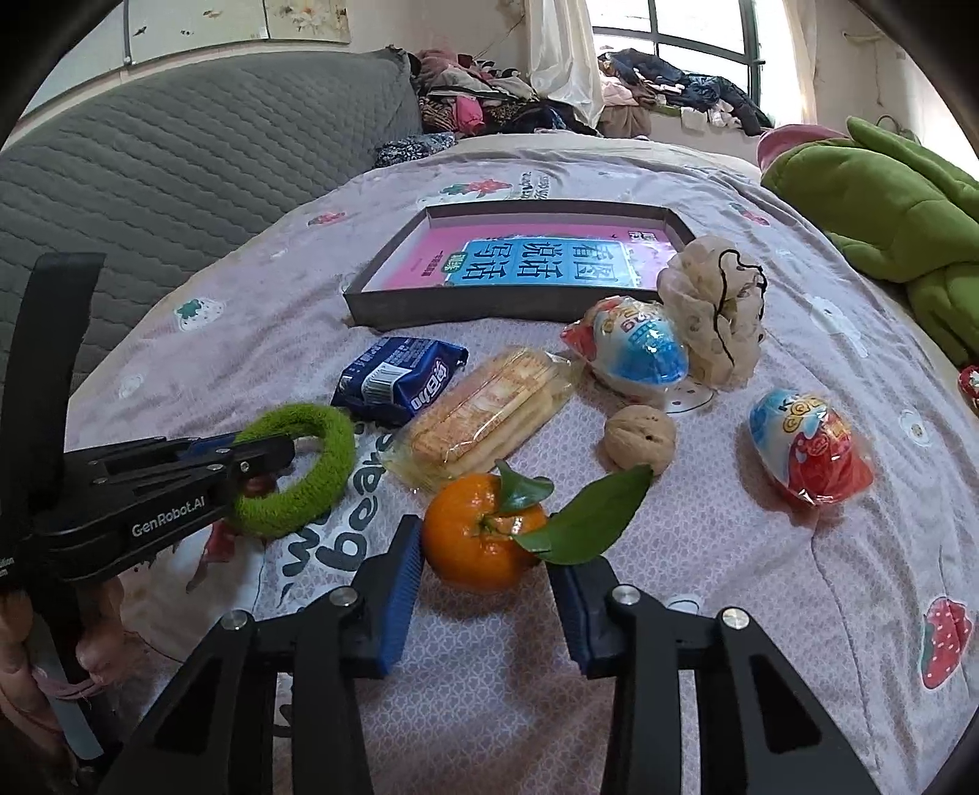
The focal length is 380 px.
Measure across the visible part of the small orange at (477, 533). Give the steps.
Real span ≈ 3.4 cm
Endpoints: (432, 502), (528, 569)
Span in pixels = √((528 − 432)² + (569 − 502)²) = 117 px
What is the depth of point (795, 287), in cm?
27.4
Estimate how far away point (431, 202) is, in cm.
50.3
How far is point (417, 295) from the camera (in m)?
0.260
